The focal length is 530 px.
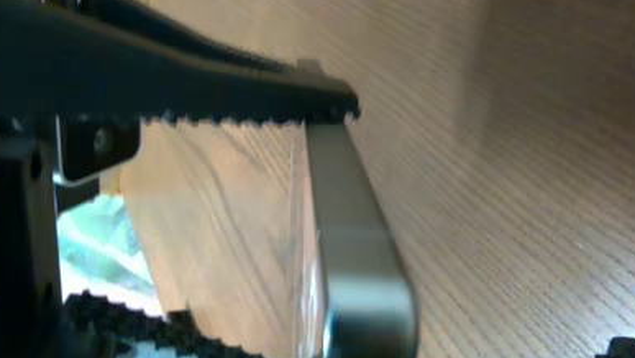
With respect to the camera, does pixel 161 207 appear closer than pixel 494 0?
No

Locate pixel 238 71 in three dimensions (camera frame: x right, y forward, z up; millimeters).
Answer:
(-14, 95, 19)

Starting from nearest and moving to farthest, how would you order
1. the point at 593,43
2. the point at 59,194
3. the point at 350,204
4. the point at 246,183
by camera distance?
the point at 350,204 → the point at 59,194 → the point at 593,43 → the point at 246,183

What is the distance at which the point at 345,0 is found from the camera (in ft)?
1.044

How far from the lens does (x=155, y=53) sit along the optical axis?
8.6cm

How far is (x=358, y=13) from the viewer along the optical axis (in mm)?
306

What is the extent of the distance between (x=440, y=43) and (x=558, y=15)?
0.060m

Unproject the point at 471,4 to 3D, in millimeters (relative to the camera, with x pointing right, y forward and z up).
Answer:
(67, 235, 76)

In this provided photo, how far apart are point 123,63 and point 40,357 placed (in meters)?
0.095

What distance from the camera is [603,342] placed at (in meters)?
0.177

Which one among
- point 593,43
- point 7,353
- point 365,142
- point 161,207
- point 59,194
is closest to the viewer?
point 7,353

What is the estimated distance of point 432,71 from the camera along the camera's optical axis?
25.3 centimetres

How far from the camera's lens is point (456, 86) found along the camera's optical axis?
240 millimetres

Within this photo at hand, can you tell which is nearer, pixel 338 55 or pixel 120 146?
pixel 120 146

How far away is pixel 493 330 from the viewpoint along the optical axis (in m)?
0.216

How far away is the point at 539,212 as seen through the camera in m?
0.201

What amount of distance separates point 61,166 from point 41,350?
2.10 inches

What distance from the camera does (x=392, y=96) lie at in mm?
277

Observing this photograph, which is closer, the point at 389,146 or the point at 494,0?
the point at 494,0

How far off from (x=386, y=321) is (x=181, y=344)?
119 mm

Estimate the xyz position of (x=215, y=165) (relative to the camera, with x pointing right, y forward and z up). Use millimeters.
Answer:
(-92, 481, 12)

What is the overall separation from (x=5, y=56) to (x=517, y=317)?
19.3 centimetres

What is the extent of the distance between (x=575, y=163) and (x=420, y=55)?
0.322ft
